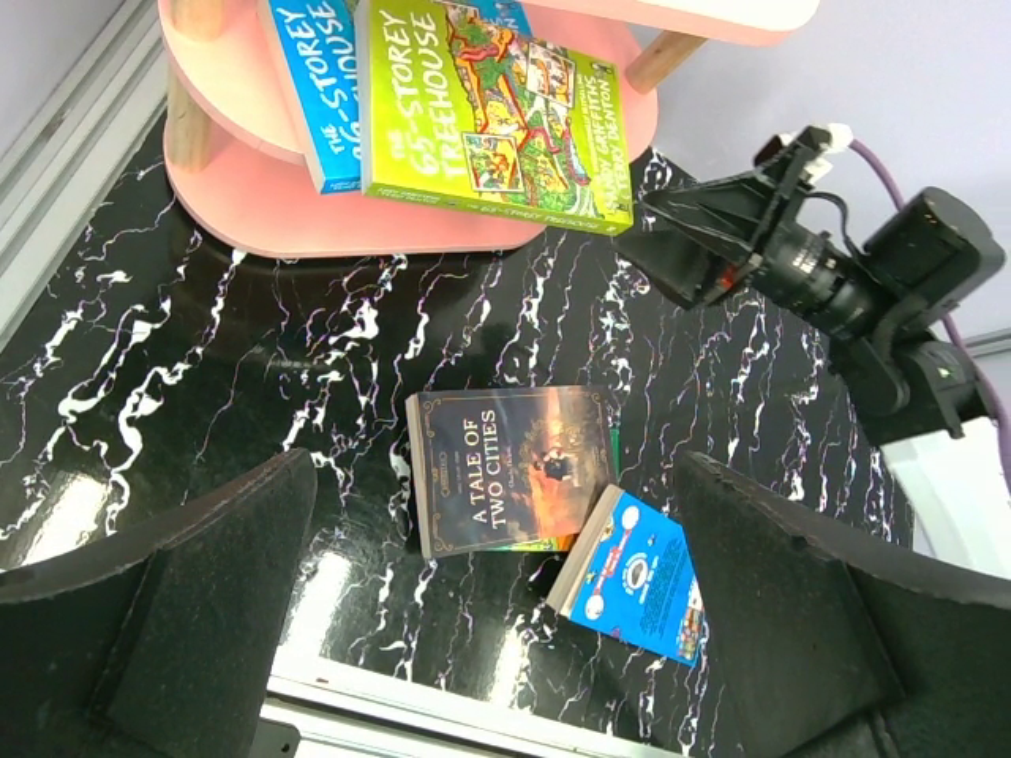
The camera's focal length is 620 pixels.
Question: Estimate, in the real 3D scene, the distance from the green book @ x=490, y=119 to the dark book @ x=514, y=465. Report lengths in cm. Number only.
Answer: 30.8

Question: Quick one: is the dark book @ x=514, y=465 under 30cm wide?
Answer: Yep

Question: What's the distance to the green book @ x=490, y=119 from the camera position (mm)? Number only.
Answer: 405

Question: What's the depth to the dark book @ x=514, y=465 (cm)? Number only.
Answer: 58.3

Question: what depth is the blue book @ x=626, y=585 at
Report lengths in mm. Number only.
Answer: 606

